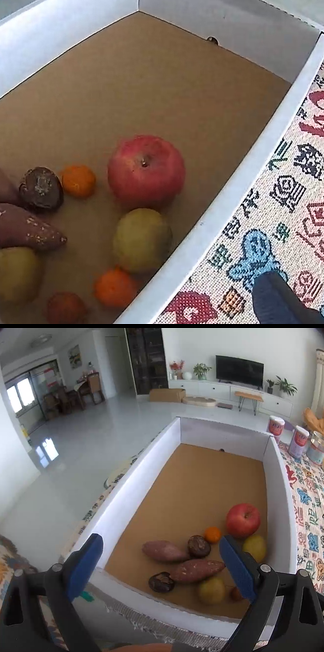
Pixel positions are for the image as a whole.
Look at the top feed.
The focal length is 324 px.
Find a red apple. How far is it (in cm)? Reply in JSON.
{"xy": [144, 170], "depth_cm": 26.3}
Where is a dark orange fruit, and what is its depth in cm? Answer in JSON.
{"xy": [65, 308], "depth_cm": 23.8}
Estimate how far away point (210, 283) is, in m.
0.27
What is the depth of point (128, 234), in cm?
24.5
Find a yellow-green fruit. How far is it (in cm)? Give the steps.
Pixel: (141, 237)
Edges: (135, 274), (148, 209)
Apparent size = √((148 - 135)² + (274 - 209)²) = 66 px
Actual size ≈ 5.2 cm
Distance = focal length × actual size / apparent size = 324 × 5.2 / 66 = 25.5 cm
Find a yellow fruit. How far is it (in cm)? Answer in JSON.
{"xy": [15, 272], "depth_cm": 23.1}
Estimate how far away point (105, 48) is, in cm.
43.1
